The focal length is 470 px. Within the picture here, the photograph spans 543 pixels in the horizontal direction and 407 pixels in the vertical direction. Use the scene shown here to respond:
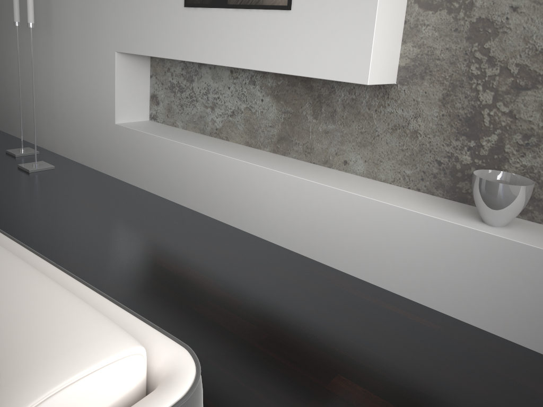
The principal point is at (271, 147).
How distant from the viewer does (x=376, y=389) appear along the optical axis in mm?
1443

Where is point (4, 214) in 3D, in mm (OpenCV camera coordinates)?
(-1440, 361, 2519)

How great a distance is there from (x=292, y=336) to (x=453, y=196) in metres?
0.96

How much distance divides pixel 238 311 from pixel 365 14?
1.30 metres

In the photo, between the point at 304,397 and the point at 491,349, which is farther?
the point at 491,349

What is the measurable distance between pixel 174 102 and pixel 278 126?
0.91m

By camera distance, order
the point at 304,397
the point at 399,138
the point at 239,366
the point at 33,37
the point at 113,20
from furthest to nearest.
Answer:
the point at 33,37 > the point at 113,20 > the point at 399,138 > the point at 239,366 > the point at 304,397

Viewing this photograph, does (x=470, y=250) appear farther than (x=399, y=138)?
No

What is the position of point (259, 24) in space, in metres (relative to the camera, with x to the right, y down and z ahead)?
(-0.06, -0.61, 2.30)

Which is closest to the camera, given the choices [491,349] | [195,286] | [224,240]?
[491,349]

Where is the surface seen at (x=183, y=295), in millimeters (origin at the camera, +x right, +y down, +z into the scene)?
(-353, 595, 1876)

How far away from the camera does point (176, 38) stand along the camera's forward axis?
2.70 metres

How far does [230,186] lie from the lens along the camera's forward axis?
2569 millimetres

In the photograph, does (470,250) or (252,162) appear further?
(252,162)

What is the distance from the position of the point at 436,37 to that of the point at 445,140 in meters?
0.46

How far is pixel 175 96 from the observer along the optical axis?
320cm

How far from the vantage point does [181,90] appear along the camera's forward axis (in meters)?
3.15

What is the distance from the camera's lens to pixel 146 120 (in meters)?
3.39

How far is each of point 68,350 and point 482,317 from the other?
68.1 inches

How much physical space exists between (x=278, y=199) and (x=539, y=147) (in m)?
1.18

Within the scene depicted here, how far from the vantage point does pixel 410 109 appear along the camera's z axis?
2163 mm

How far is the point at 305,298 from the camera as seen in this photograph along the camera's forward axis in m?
1.92

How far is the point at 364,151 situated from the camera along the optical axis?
7.68ft
